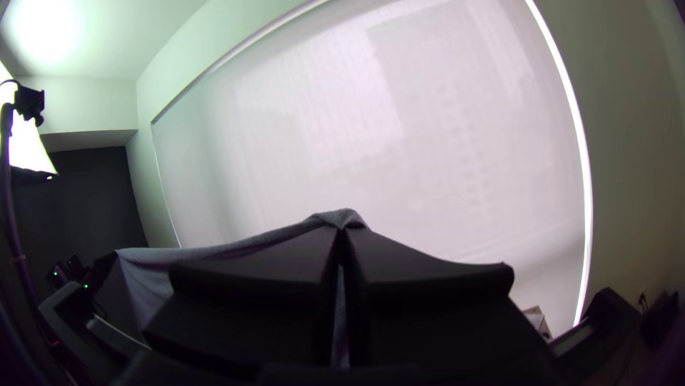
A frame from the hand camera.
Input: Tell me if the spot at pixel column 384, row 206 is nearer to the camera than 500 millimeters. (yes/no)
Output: No.
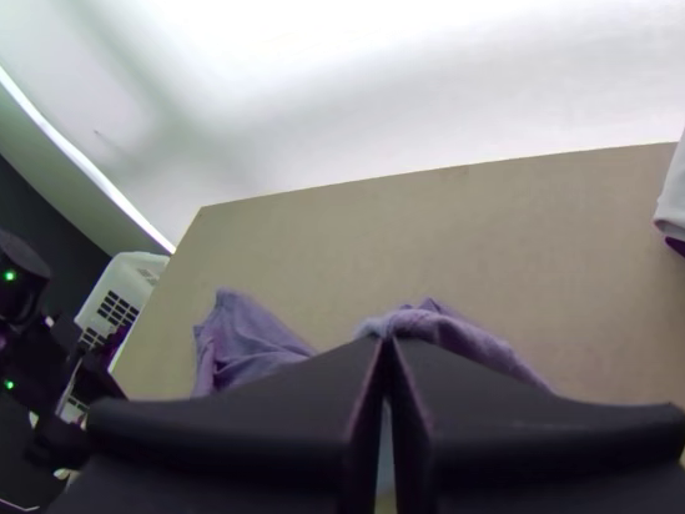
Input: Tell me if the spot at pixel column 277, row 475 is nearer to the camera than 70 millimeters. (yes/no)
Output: Yes.
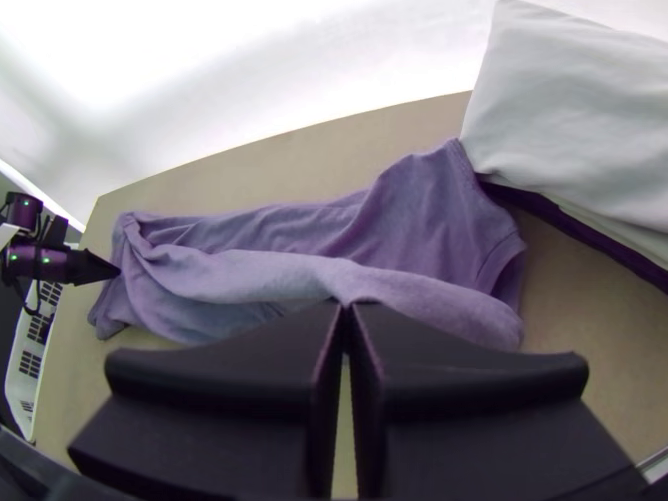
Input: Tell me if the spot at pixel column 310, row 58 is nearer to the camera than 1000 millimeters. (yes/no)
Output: Yes.
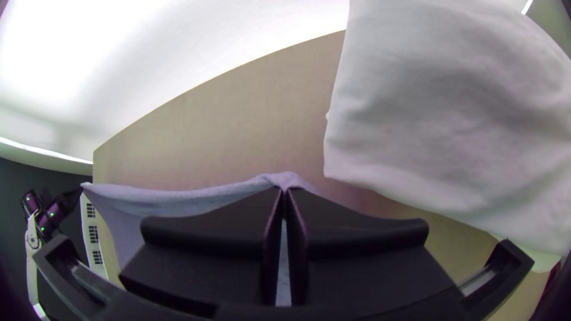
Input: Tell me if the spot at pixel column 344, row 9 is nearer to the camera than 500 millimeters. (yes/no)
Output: Yes.
